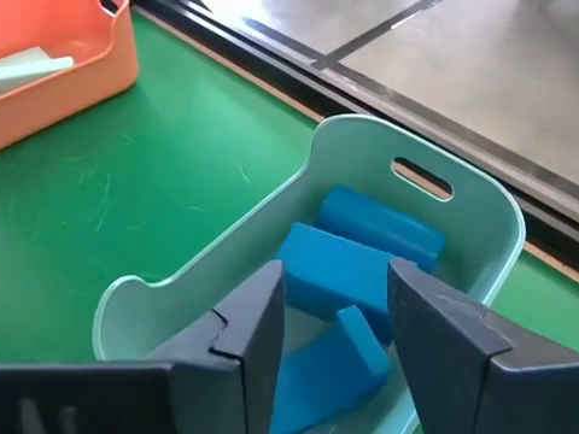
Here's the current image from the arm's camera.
farther object (the spot at pixel <401, 213> | the orange bin located at <70, 83>) = the orange bin located at <70, 83>
measured distance the mint block located at <16, 70> to the orange bin located at <70, 83> = 49 mm
direct distance the spot at pixel <401, 213>–the spot at pixel <578, 323> = 102 mm
the mint block located at <16, 70> depth estimate = 272 mm
depth reading for the spot at pixel <245, 222> = 179 mm
